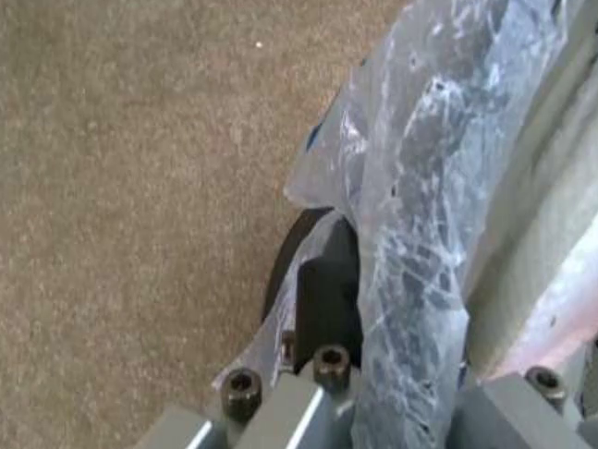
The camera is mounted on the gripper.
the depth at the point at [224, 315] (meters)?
0.342 meters
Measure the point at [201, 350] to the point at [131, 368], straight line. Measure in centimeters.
4.9 centimeters
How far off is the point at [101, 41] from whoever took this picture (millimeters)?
404 millimeters
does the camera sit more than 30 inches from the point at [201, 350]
no
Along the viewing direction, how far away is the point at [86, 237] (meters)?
0.348 meters
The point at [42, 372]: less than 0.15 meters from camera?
no
